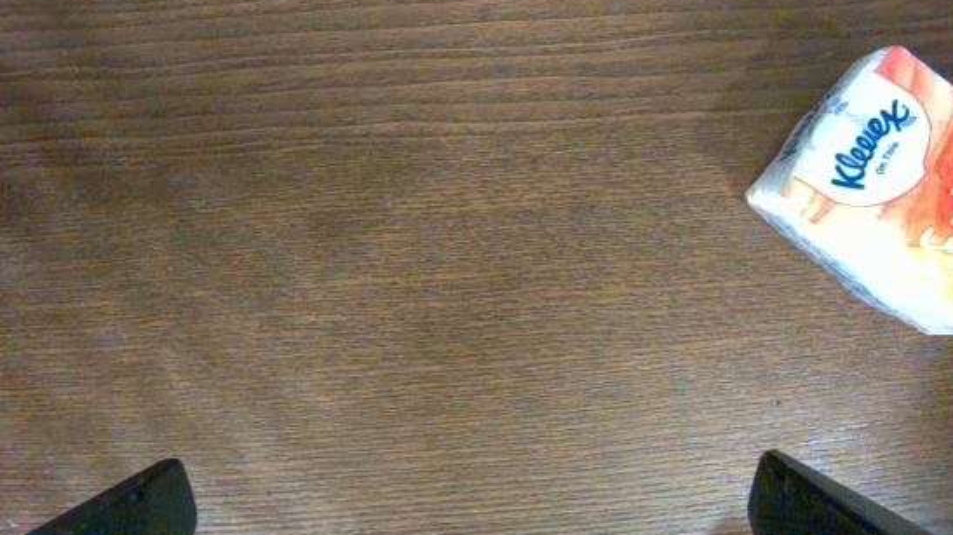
[INFO] wrist-cam vertical offset from the gripper axis to the orange packet (centimetres; use signs: + is down): -3.0
[INFO] the orange packet side-to-side offset from the jaws (centimetres; use signs: + is right): 11.1
[INFO] depth at the orange packet (centimetres): 15.0
